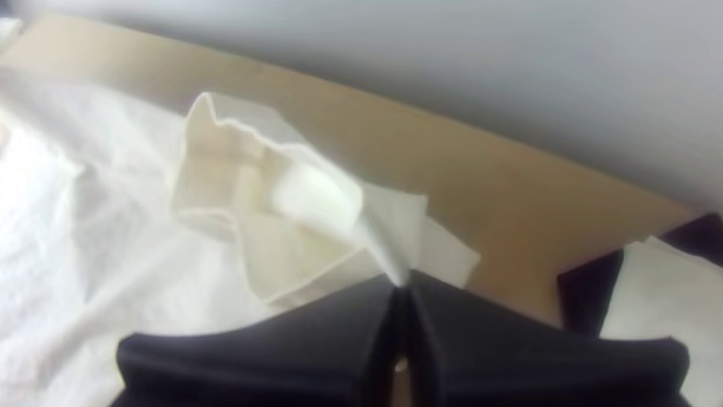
How far is the shirt near x=99, y=247 from me, looking through this camera? (in cm) A rough figure will do.
Roughly 30 cm.

Between pixel x=158, y=58 and pixel x=295, y=110, which is at greater depth?
Pixel x=158, y=58.

Has pixel x=86, y=355 got more than 19 cm of space between it and the camera? Return a boolean.
True

need distance the shirt near x=99, y=247 to pixel x=593, y=289
(in cm) A rough figure will do.
roughly 40 cm

Checking: how far is pixel x=81, y=336 from my camera right now? (in cm) A rough figure will do.
Somewhere near 25 cm.

how about pixel x=112, y=367, is it farther than 10 cm from the camera
Return a boolean.
True

